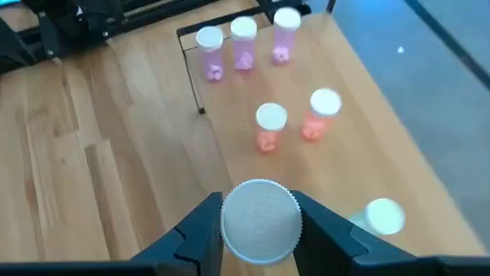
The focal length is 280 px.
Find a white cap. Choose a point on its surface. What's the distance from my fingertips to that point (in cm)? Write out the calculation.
Where the fingertips would meet: pixel (258, 203), depth ≈ 10.9 cm
White cap: pixel (260, 220), depth ≈ 8.7 cm
Ahead = object depth - fingertip depth = 8.7 - 10.9 = -2.2 cm
Right of the fingertips ≈ -0.1 cm
Down from the fingertips ≈ 0.2 cm
Distance = sqrt(ahead^2 + right^2 + down^2) = sqrt((-2.2)^2 + (-0.1)^2 + 0.2^2) = 2.2 cm
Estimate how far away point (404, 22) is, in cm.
159.4
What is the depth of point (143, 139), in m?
0.460
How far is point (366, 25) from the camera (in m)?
1.595
